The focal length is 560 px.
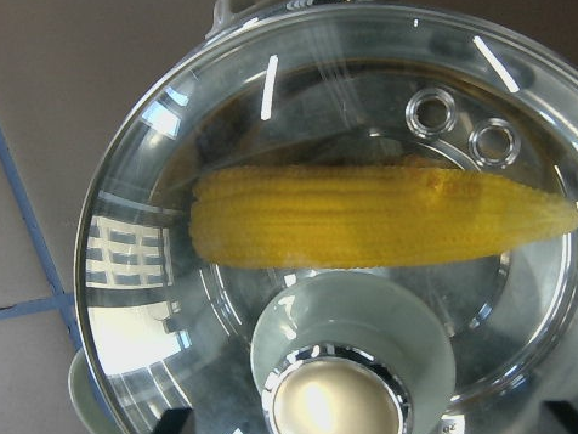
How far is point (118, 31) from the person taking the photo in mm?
352

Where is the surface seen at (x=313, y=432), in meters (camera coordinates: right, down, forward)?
(0.007, 0.062, 0.163)

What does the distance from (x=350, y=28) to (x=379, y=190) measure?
0.08 meters

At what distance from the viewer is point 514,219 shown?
23.6 centimetres

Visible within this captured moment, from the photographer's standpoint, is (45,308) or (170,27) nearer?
(170,27)

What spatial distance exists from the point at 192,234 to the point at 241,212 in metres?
0.03

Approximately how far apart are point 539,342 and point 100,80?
0.30 m

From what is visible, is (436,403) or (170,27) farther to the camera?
(170,27)

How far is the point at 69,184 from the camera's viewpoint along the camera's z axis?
0.39 metres

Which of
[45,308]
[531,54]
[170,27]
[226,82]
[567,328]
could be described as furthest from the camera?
[45,308]

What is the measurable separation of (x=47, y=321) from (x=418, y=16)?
367mm

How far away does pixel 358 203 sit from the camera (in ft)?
0.80

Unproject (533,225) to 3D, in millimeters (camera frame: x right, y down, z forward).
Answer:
(106, 4, 237)

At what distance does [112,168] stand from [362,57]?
110mm

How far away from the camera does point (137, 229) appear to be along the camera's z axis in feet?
0.81

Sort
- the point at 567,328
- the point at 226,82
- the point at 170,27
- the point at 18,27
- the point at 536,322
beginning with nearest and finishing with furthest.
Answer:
1. the point at 226,82
2. the point at 567,328
3. the point at 536,322
4. the point at 170,27
5. the point at 18,27

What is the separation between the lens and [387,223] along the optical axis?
24.2 centimetres

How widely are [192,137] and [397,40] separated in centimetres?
9.5

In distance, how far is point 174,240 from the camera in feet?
0.86

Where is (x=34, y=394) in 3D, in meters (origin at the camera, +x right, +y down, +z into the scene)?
(-0.201, 0.140, 0.460)

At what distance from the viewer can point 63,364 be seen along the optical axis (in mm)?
443

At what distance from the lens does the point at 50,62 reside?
1.216ft

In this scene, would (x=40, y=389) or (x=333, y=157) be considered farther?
(x=40, y=389)
